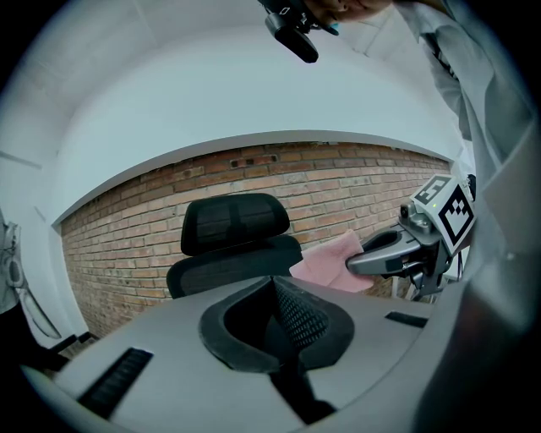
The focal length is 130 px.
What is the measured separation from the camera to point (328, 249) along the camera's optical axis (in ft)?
0.548

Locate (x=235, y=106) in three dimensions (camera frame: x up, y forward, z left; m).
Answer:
(0.498, 0.468, 0.164)

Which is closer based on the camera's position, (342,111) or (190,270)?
(190,270)

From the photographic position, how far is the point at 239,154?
610 mm

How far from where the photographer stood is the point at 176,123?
0.439 m

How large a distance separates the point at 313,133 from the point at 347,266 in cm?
59.5

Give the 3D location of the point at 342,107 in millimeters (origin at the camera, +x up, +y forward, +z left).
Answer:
(588, 515, -393)

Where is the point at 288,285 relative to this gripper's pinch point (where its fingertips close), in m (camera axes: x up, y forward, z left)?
(-0.001, -0.020, -0.006)

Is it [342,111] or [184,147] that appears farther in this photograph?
[342,111]

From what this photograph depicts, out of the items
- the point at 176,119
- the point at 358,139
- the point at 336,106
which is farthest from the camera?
the point at 358,139

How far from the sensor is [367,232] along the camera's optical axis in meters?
0.644

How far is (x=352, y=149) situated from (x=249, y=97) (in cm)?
67.4

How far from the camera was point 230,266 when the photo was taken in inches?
17.09

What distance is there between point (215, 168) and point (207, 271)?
0.483 m

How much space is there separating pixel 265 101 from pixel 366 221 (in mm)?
845

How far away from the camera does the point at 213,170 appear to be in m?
0.592

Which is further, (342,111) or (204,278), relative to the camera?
(342,111)

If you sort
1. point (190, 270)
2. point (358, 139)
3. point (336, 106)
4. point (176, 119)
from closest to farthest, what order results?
1. point (190, 270)
2. point (176, 119)
3. point (336, 106)
4. point (358, 139)

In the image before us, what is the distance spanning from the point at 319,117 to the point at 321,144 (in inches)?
7.07

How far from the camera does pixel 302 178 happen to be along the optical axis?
63.0cm

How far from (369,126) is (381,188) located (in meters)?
0.401

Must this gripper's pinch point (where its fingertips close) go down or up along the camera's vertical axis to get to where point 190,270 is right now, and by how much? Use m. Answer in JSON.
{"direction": "down", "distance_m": 0.134}

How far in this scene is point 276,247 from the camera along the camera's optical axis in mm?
541

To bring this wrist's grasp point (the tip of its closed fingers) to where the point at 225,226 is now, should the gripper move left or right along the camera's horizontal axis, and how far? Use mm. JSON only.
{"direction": "left", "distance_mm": 157}

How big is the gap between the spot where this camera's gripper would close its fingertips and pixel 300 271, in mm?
83

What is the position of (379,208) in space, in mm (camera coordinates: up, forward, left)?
(41, 665, -689)

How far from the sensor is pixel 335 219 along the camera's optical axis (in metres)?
0.631
